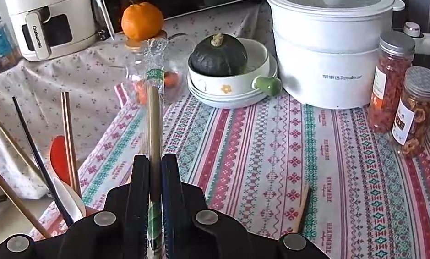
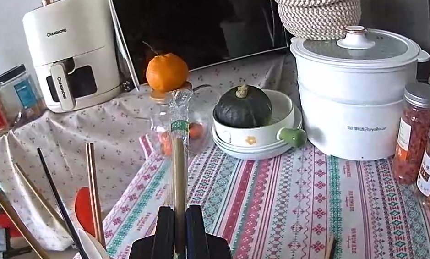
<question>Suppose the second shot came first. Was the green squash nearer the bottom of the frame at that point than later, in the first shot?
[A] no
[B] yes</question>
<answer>B</answer>
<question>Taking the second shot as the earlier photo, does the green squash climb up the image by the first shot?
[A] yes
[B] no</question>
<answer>A</answer>
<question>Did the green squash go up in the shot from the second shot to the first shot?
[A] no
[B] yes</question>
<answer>B</answer>
